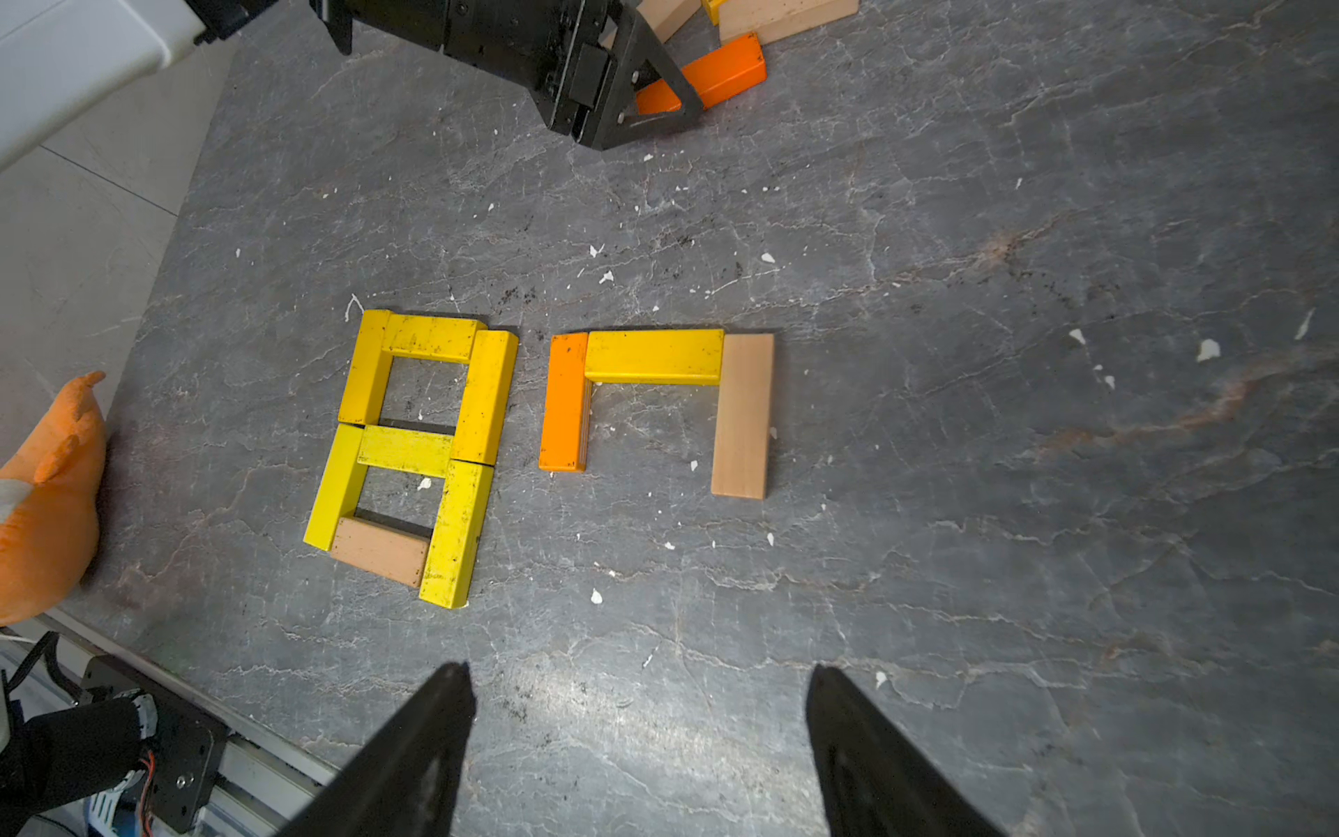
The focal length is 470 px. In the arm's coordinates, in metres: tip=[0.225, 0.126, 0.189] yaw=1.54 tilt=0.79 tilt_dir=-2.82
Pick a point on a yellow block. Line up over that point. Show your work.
Yellow block: at (676, 356)
Going straight down, the gripper lands at: (755, 605)
Error right in the image ≈ -0.039 m
Error up in the image ≈ 0.136 m
Image right, in the arm's axes = (cos(yaw), sin(yaw)) = (cos(1.54), sin(1.54)) = (0.031, 1.000)
Image up, in the arm's axes = (-sin(yaw), cos(yaw)) = (-1.000, 0.031)
Move = error right × image right + error up × image up = -0.039 × (0.031, 1.000) + 0.136 × (-1.000, 0.031) = (-0.137, -0.035) m
New position = tip + move = (0.225, 0.126) + (-0.137, -0.035) = (0.088, 0.091) m
Length of the move = √((-0.137)² + (-0.035)²) = 0.141 m
Lined up before the move (within 0.02 m)? 0.141 ≥ 0.02, so no
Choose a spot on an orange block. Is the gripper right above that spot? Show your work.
Orange block: at (569, 388)
Going straight down, the gripper lands at: (755, 605)
Error right in the image ≈ -0.113 m
Error up in the image ≈ 0.124 m
Image right, in the arm's axes = (cos(yaw), sin(yaw)) = (cos(1.54), sin(1.54)) = (0.031, 1.000)
Image up, in the arm's axes = (-sin(yaw), cos(yaw)) = (-1.000, 0.031)
Move = error right × image right + error up × image up = -0.113 × (0.031, 1.000) + 0.124 × (-1.000, 0.031) = (-0.128, -0.109) m
New position = tip + move = (0.225, 0.126) + (-0.128, -0.109) = (0.097, 0.017) m
Length of the move = √((-0.128)² + (-0.109)²) = 0.168 m
Lined up (within 0.02 m)? 0.168 ≥ 0.02, so no
